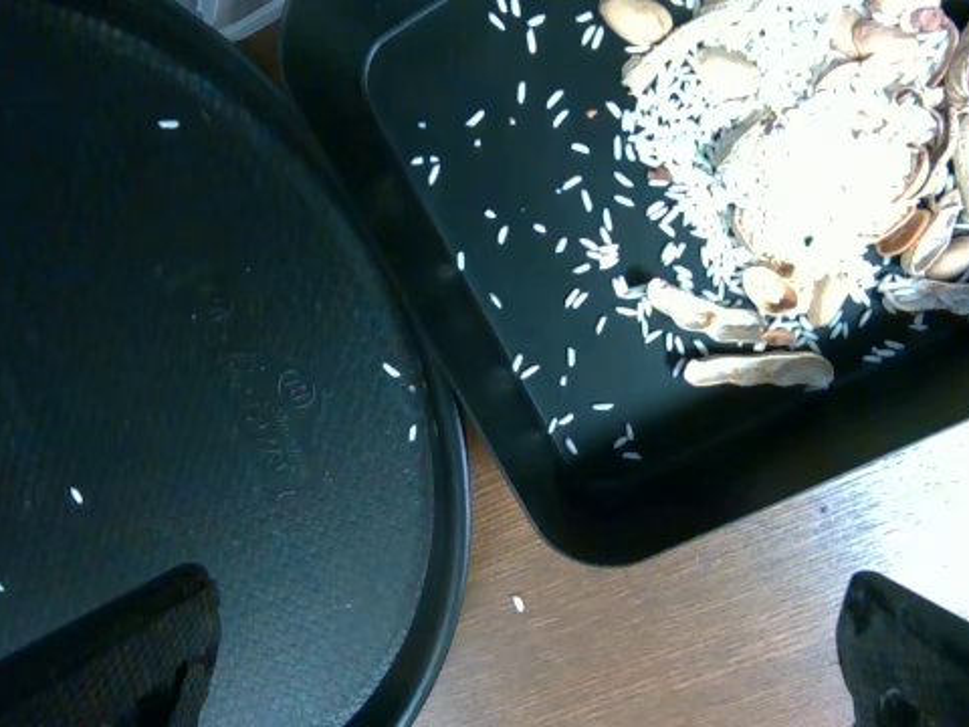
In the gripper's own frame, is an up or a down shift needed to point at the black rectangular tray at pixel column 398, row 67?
up
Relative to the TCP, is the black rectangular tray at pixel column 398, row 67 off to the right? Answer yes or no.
no
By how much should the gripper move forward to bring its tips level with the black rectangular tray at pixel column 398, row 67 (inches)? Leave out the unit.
6.1
